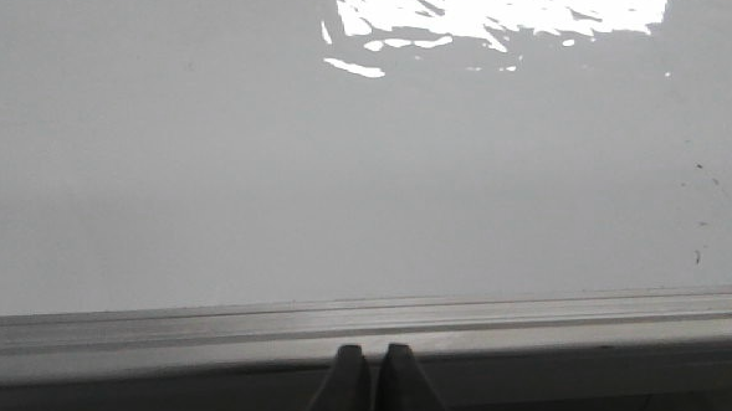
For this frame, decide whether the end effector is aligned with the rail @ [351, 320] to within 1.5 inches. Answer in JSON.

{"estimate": true}

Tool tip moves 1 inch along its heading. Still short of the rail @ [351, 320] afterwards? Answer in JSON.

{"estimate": true}

